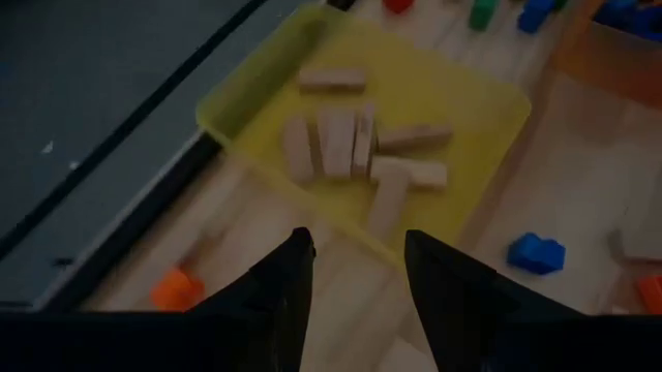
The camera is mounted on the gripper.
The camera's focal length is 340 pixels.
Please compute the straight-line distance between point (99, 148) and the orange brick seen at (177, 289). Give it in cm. 150.2
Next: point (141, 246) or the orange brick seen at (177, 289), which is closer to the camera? orange brick seen at (177, 289)
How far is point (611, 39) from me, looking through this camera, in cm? 32.1
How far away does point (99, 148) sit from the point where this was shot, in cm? 145.8
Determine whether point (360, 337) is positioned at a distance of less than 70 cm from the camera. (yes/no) Yes.
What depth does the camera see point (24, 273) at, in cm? 124.8
